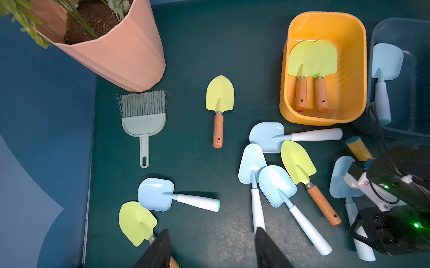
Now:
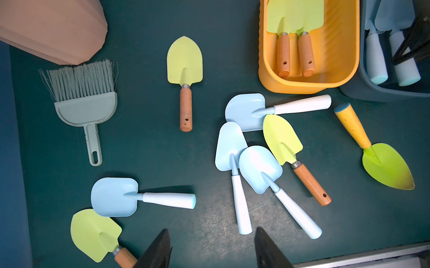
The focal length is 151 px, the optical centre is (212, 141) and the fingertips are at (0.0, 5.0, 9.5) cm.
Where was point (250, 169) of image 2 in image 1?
[268, 185]
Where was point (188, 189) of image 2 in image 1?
[214, 196]
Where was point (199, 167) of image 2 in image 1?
[224, 178]
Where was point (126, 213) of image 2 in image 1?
[163, 209]
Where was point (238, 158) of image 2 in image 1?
[258, 174]
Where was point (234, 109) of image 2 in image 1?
[257, 134]
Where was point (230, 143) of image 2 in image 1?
[252, 161]
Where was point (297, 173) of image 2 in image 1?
[310, 193]
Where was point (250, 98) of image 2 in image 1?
[271, 126]
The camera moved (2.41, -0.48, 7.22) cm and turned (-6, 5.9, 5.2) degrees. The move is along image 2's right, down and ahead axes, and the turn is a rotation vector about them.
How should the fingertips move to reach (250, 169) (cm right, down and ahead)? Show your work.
In image 1: (268, 185)
Lens distortion: small
Without the rotation = (268, 185) rotated by (6, -5.9, -5.2) degrees = (253, 163)
Parallax in y = 163 - 169 = -6 px, too small to triangulate
Depth by eye: about 29.6 cm
Right of the camera: about 7.5 cm
Down from the camera: about 5.2 cm
From the fingertips = (right, down, depth) - fingertips = (7.5, 5.2, 29.6) - (0.0, 5.0, 9.5) = (7.5, 0.2, 20.1) cm
Between the fingers? no
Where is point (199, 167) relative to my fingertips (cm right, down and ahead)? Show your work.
In image 1: (224, 178)
Lens distortion: small
Without the rotation = (224, 178) rotated by (6, -5.9, -5.2) degrees = (211, 161)
Parallax in x = 211 - 199 = 12 px
Pixels from centre = 211 - 212 = -1 px
Depth = (focal length * move right - pixels from centre * move ahead) / parallax = (151 * 2.41 - (-1) * 7.22) / 12 = (363.91 - (-7.22)) / 12 = 371.13 / 12 = 30.9 cm
Right of the camera: about -2.8 cm
Down from the camera: about 4.9 cm
From the fingertips = (right, down, depth) - fingertips = (-2.8, 4.9, 30.9) - (0.0, 5.0, 9.5) = (-2.8, -0.1, 21.4) cm
Between the fingers? no
